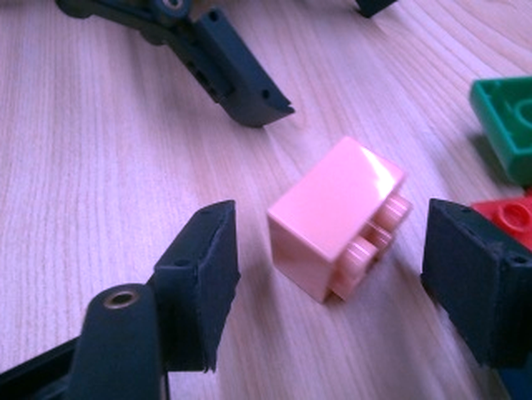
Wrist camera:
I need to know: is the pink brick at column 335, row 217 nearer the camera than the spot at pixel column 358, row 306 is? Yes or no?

yes

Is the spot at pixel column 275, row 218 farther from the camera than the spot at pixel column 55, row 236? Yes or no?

no

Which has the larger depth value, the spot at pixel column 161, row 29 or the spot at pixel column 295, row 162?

the spot at pixel column 295, row 162

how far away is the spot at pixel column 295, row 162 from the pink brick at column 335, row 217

around 5.6 centimeters

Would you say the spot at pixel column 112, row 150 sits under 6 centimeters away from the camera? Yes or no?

no

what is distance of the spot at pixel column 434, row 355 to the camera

around 9.3 centimeters

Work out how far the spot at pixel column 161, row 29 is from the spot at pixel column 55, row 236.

around 7.2 centimeters

